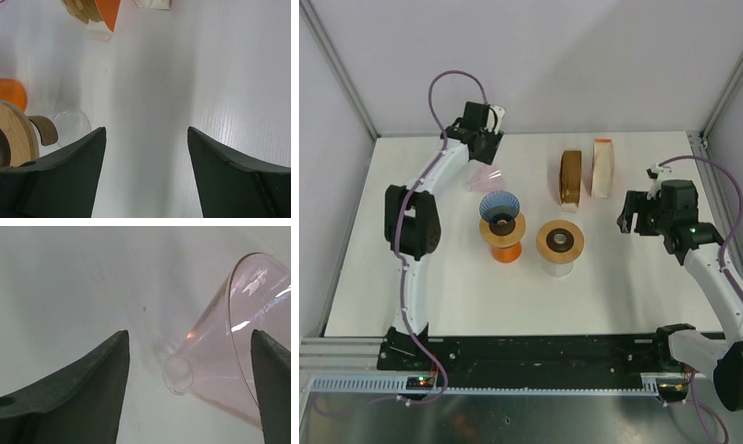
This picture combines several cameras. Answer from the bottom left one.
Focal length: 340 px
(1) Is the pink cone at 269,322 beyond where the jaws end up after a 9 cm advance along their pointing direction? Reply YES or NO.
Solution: NO
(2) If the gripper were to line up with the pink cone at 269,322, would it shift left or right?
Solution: Right
